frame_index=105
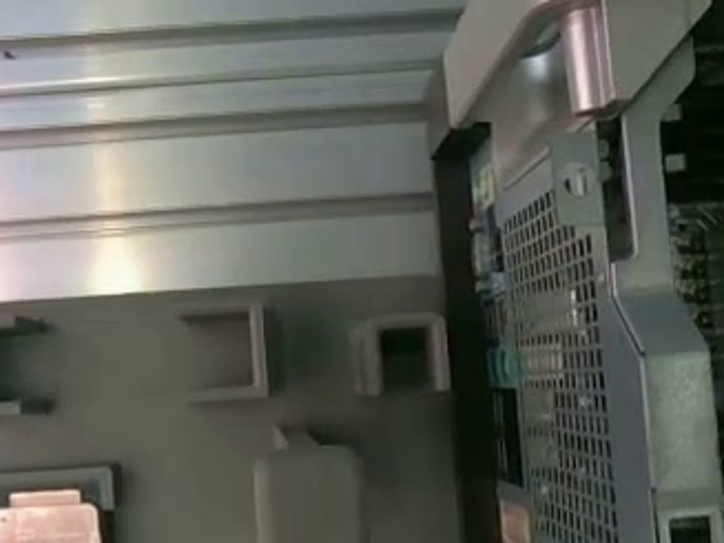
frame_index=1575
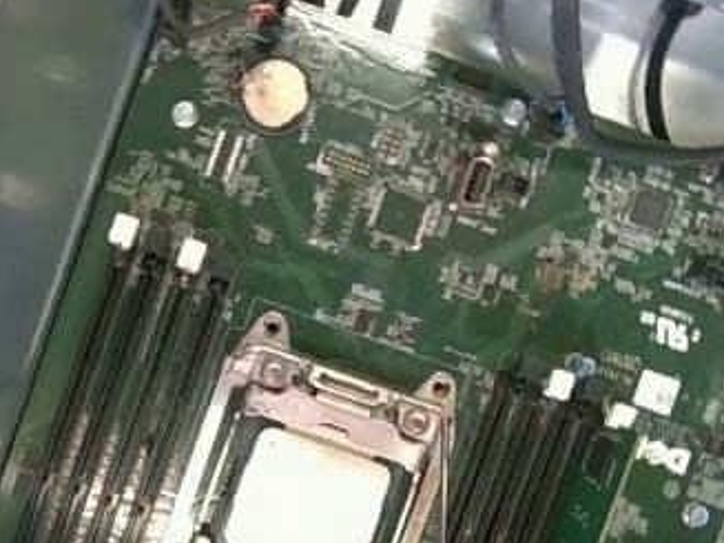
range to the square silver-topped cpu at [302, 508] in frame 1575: 26.3 centimetres
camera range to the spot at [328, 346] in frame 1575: 27.4 centimetres
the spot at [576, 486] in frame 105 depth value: 26.7 centimetres
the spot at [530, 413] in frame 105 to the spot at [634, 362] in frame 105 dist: 9.8 centimetres
